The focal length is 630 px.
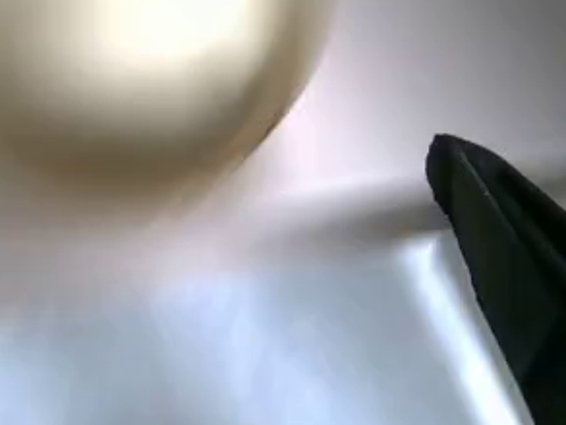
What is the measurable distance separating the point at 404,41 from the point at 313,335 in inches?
16.59

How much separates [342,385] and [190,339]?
0.146 meters

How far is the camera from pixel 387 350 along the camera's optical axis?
627 mm

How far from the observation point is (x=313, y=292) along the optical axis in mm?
633

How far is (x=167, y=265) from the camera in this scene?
503 mm

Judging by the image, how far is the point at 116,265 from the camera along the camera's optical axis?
496 millimetres

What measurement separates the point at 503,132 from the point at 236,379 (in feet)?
1.412

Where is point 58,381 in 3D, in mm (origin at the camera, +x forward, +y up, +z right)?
(611, -168, -220)

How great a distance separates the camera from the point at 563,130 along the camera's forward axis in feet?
0.830

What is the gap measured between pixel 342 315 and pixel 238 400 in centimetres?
12.6

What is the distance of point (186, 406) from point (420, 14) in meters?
0.469

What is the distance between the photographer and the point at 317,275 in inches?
25.00

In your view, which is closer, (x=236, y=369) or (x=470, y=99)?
(x=470, y=99)

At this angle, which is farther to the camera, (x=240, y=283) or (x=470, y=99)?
(x=240, y=283)

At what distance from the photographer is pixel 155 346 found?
62.0 centimetres

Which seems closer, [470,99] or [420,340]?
[470,99]

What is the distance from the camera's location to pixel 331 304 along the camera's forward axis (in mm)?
631

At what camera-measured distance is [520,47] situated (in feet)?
0.838

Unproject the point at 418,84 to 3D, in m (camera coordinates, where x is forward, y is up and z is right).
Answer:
(0.248, 0.048, 0.049)

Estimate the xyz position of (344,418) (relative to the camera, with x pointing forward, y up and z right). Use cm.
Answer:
(61.6, -18.6, 5.2)

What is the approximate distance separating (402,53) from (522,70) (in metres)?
0.045
